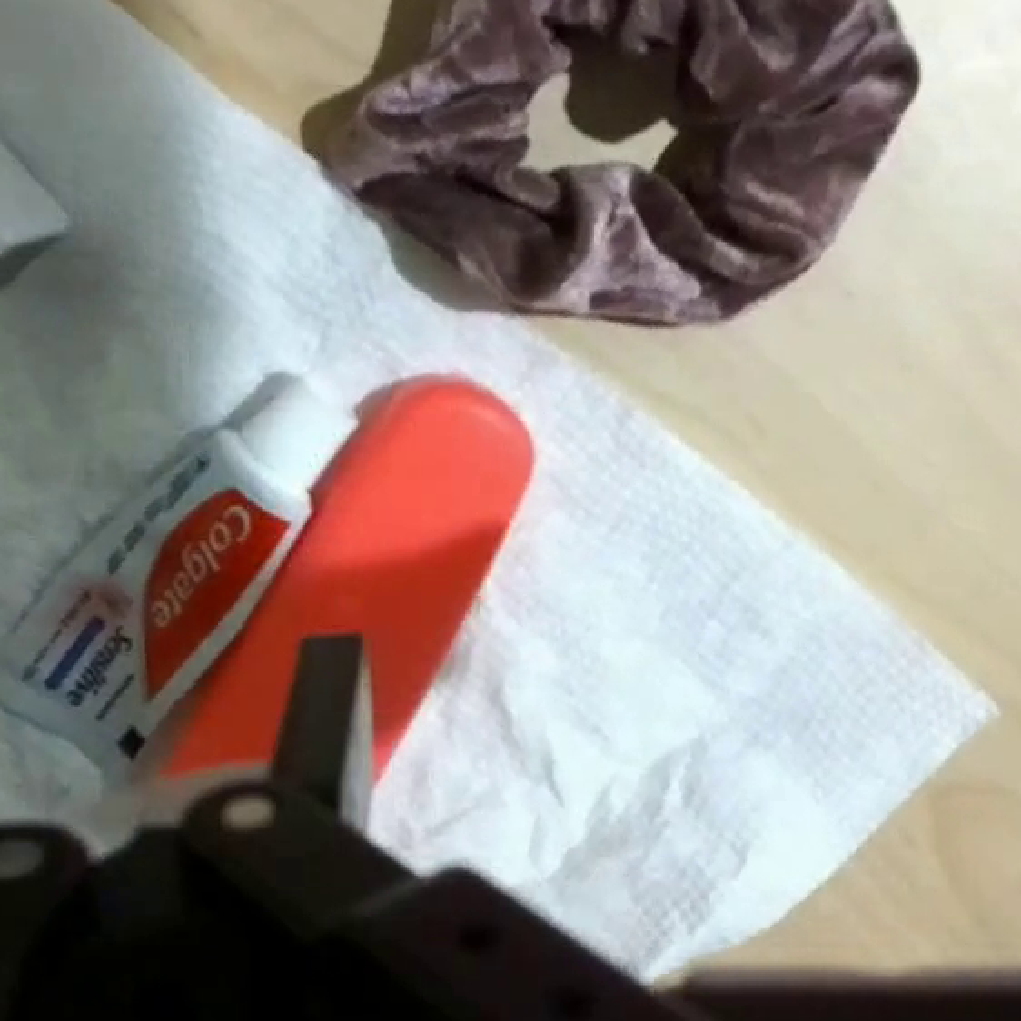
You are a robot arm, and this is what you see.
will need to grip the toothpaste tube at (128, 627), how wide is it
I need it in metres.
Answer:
It's about 0.034 metres across.
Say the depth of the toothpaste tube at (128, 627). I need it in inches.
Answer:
Depth: 11.2 inches.
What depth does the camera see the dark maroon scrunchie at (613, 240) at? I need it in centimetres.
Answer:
25.9 centimetres from the camera.
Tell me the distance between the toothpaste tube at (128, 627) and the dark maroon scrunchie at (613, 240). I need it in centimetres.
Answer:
My estimate is 12.9 centimetres.
